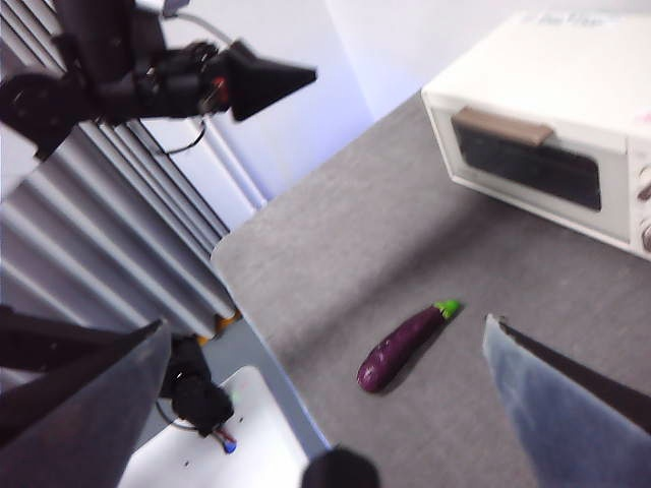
open gripper how much for the eggplant seen at (x=406, y=341) in centimetres? Reply in plain English.
Around 3.8 cm across.

Please report the distance between the lens and the eggplant seen at (x=406, y=341). (in centimetres) Reply in plain English.
Its depth is about 57.7 cm.

What's the depth of the cream Toshiba oven seen at (x=549, y=153) in this frame in centimetres? Reply in plain English.
54.1 cm, roughly.

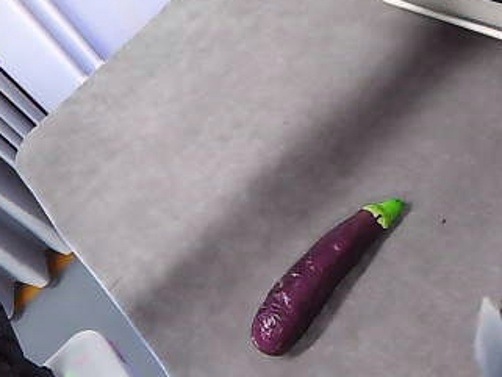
Please report the distance between the lens and the eggplant seen at (x=319, y=274). (in centimetres) Reply in plain English.
Its depth is about 56.0 cm.

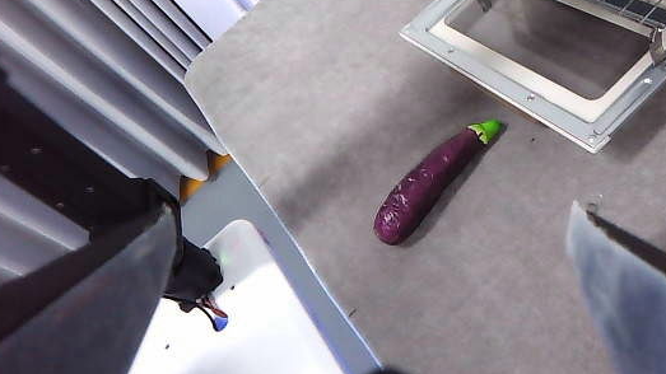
Please report the distance between the lens and the open oven door seen at (x=548, y=56). (in centimetres) Reply in plain English.
Its depth is about 63.0 cm.

